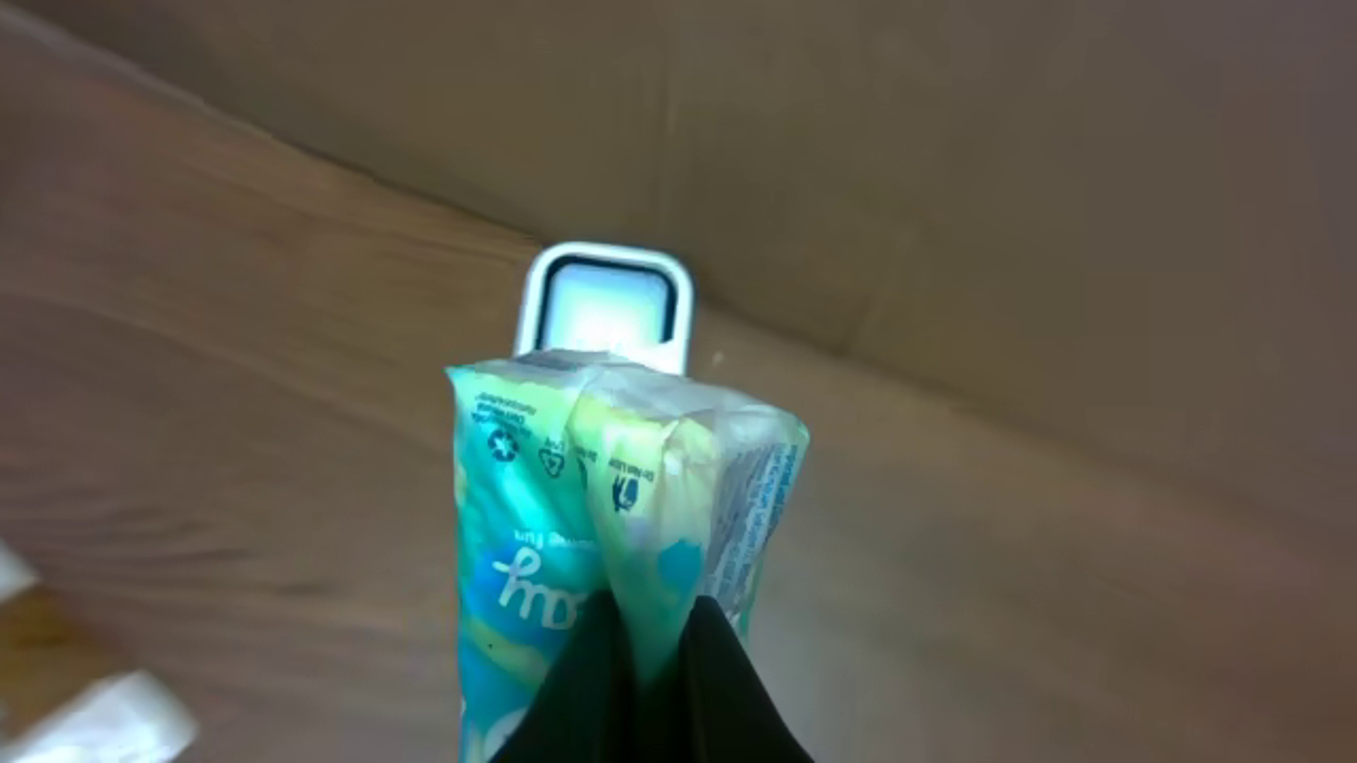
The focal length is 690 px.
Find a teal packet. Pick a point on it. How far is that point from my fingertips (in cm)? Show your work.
Where the fingertips would meet: at (671, 630), depth ≈ 9.5 cm
Teal packet: at (628, 465), depth ≈ 8.5 cm
Ahead = object depth − fingertip depth = 8.5 − 9.5 = -1.0 cm
Right of the fingertips ≈ -0.5 cm
Down from the fingertips ≈ -2.4 cm
Total distance = √(ahead² + right² + down²) = √((-1.0)² + (-0.5)² + (-2.4)²) = 2.6 cm
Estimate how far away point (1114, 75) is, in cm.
25.7
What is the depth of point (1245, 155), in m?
0.261
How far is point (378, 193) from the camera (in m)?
0.483
